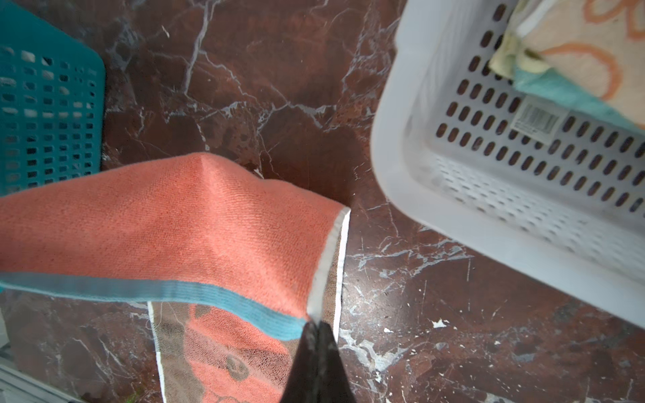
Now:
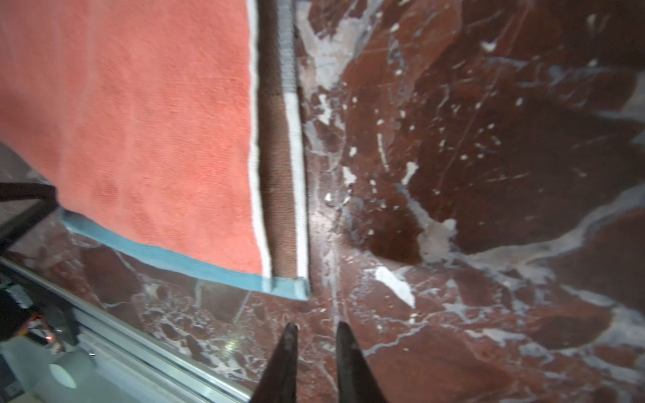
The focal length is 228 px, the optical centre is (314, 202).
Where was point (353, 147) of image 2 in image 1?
[390, 392]
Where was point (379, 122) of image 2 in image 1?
[402, 386]
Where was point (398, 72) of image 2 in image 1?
[409, 373]
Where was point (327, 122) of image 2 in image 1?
[378, 381]
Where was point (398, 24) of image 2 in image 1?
[409, 359]
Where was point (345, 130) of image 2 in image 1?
[387, 386]
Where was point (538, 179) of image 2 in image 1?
out of view
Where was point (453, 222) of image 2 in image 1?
out of view
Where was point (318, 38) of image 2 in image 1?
[376, 354]
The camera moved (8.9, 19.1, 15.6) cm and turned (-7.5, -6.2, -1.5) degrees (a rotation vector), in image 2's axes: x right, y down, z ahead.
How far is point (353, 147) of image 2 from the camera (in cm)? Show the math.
In image 1: (390, 392)
Lens distortion: small, but non-square pixels can throw off triangulation
Depth by eye ≈ 10.9 cm
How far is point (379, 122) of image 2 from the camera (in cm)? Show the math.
In image 1: (402, 386)
Lens distortion: small, but non-square pixels can throw off triangulation
Depth by eye ≈ 10.2 cm
